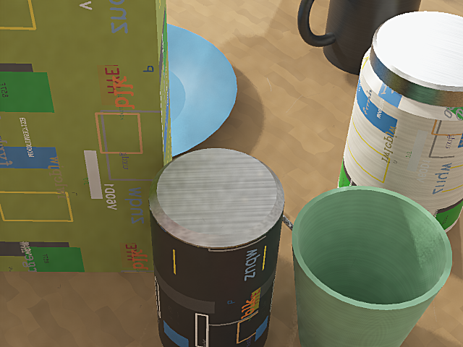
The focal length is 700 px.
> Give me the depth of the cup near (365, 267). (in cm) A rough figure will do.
42 cm
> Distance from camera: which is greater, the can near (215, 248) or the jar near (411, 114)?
the jar
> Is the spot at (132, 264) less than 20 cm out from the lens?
no
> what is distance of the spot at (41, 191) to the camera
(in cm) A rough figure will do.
39 cm
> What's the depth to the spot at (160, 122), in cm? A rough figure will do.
36 cm
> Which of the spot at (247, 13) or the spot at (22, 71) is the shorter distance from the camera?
the spot at (22, 71)
